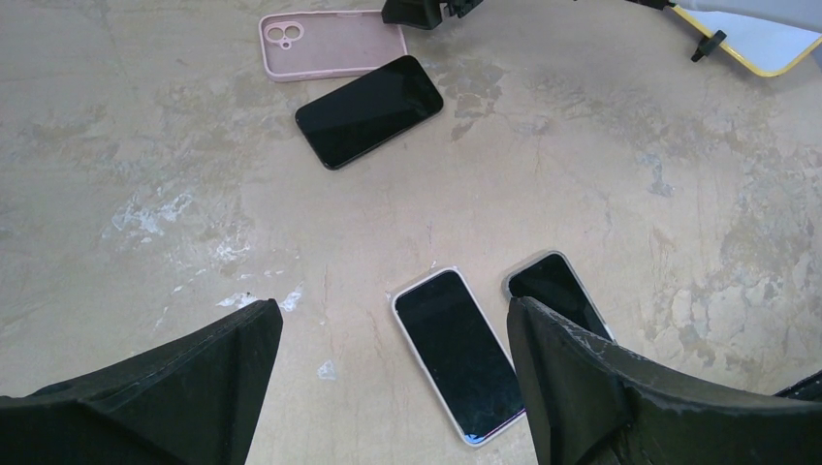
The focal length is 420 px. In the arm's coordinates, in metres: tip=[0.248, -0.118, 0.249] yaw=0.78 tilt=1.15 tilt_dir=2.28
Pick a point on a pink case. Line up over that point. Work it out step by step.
Pink case: at (321, 44)
Where the gripper would land: (362, 345)
Gap right in the image: about -0.061 m
Gap up in the image: about 0.315 m
Image right, in the arm's axes = (cos(yaw), sin(yaw)) = (cos(0.78), sin(0.78)) = (0.711, 0.703)
Image up, in the arm's axes = (-sin(yaw), cos(yaw)) = (-0.703, 0.711)
Move = gap right * image right + gap up * image up = -0.061 * (0.711, 0.703) + 0.315 * (-0.703, 0.711) = (-0.265, 0.181) m
Target = tip + move = (0.248, -0.118) + (-0.265, 0.181) = (-0.017, 0.063) m
Length of the move = sqrt((-0.265)^2 + 0.181^2) = 0.321 m
Lined up before moving (within 0.02 m)? 0.321 >= 0.02, so no
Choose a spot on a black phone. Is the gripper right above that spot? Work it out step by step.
Black phone: at (546, 281)
Where the gripper would land: (362, 345)
Gap right in the image: about 0.177 m
Gap up in the image: about 0.064 m
Image right, in the arm's axes = (cos(yaw), sin(yaw)) = (cos(0.78), sin(0.78)) = (0.711, 0.703)
Image up, in the arm's axes = (-sin(yaw), cos(yaw)) = (-0.703, 0.711)
Move = gap right * image right + gap up * image up = 0.177 * (0.711, 0.703) + 0.064 * (-0.703, 0.711) = (0.081, 0.170) m
Target = tip + move = (0.248, -0.118) + (0.081, 0.170) = (0.329, 0.052) m
Length of the move = sqrt(0.081^2 + 0.170^2) = 0.188 m
Lined up (within 0.02 m)? 0.188 >= 0.02, so no
